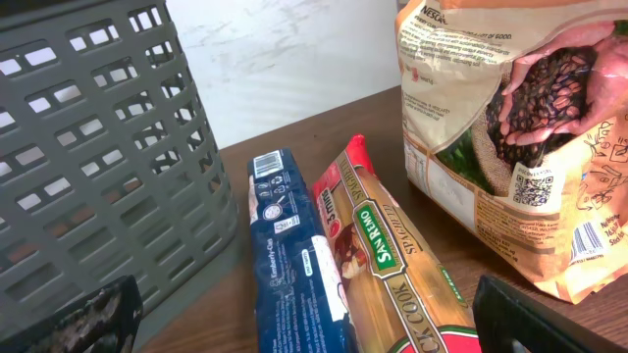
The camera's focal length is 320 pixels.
(1) If a line-scan sensor read this frame column by column starting from the right edge, which would it capture first, the red-edged pasta packet at pixel (393, 275) or the blue packet at pixel (289, 256)?
Solution: The red-edged pasta packet.
(2) Along the camera's left-right direction, which way would the blue packet at pixel (289, 256) have to move to get closer to the red-edged pasta packet at pixel (393, 275): left or right?
Solution: Right.
